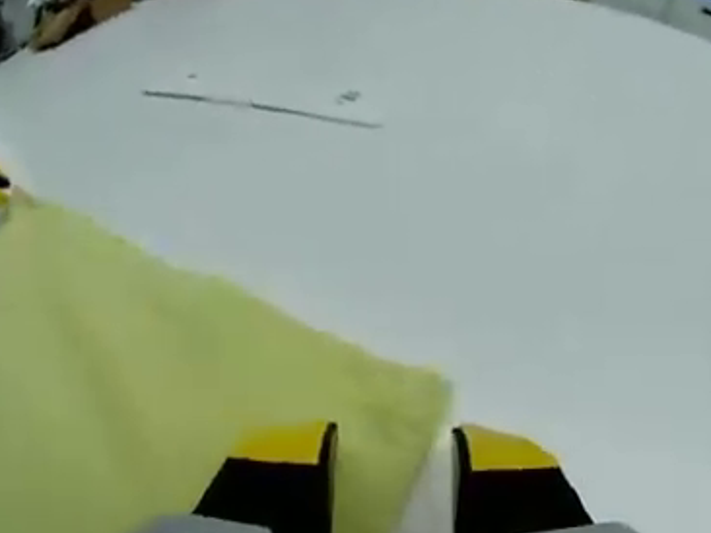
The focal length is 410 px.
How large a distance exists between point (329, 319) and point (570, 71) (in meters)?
0.343

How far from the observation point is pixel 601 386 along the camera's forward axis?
0.137m

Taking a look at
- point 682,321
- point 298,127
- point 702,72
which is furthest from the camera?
point 702,72

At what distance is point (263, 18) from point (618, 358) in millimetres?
632

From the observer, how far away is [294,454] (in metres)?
0.095

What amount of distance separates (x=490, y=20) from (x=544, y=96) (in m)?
0.241

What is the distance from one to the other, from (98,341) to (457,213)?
0.630 feet

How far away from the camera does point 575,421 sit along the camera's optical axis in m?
0.130

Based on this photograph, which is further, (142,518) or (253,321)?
(253,321)

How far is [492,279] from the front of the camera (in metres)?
0.179

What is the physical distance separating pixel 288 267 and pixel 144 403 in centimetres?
9.2

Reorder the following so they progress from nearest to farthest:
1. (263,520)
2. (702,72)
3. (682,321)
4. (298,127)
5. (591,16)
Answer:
(263,520) → (682,321) → (298,127) → (702,72) → (591,16)

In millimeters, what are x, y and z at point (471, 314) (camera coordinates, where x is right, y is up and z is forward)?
(48, -20, 168)

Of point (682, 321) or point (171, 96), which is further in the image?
point (171, 96)

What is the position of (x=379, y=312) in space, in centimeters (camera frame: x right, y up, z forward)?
(1.0, -1.9, 17.4)

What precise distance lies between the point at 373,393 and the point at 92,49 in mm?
899

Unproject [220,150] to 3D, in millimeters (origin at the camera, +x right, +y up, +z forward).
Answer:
(-97, 81, 276)

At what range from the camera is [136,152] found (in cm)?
29.3

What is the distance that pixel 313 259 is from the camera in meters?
0.197

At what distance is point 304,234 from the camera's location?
0.210 metres

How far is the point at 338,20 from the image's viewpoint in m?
0.483

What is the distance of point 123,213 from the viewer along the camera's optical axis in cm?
24.0
